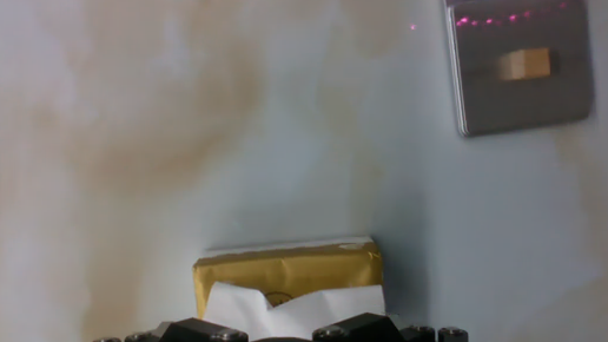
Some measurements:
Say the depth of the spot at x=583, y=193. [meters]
0.433 m.
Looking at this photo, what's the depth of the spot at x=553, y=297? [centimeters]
43.5 cm.
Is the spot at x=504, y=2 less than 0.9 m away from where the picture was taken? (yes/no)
Yes.
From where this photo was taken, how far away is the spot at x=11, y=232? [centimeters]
39.6 cm.
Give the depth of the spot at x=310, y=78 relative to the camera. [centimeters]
40.8 cm.
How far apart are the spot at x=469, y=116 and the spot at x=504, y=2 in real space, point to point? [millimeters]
88 mm.
